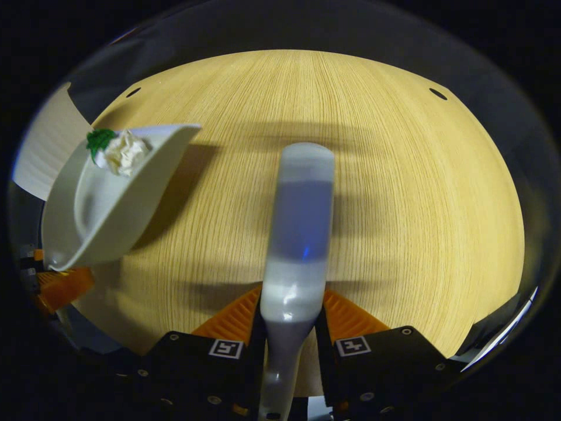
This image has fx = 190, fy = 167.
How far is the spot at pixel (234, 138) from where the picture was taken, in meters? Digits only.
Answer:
0.174
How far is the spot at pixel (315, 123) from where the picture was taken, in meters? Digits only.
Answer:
0.175
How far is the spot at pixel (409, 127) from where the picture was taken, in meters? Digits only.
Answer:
0.175
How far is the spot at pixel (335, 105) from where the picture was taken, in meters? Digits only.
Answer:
0.182
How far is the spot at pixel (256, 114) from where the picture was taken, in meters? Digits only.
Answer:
0.181
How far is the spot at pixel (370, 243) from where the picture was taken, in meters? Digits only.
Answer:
0.142
